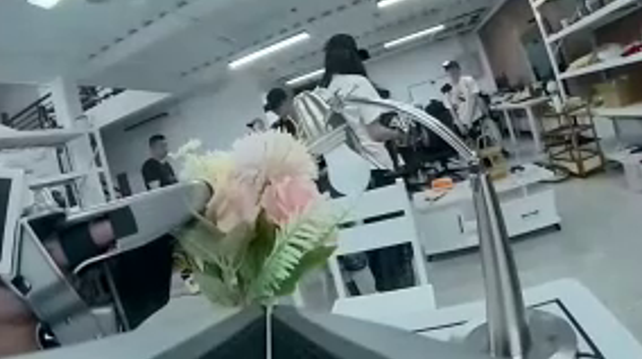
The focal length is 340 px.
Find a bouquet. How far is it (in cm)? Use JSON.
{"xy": [267, 224], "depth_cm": 21.7}
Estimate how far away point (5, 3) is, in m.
2.259
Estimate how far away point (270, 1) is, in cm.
392.6
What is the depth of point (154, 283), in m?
0.248
